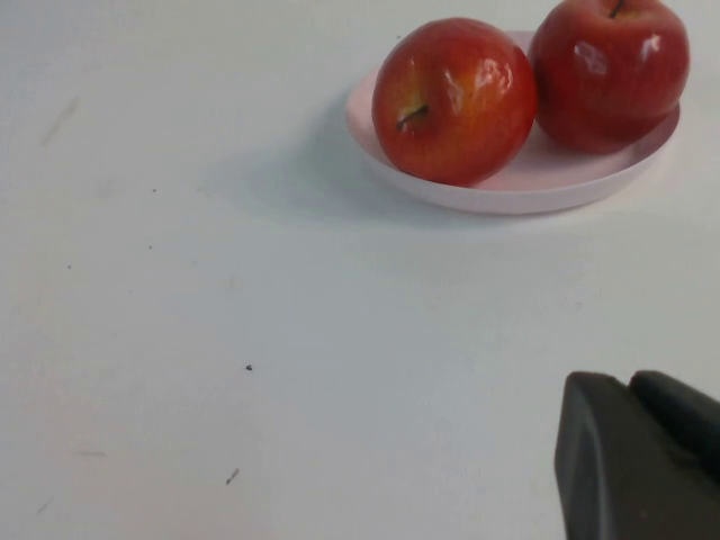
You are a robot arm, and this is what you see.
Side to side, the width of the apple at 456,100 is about 7.7cm.
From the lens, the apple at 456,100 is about 30.5cm away.
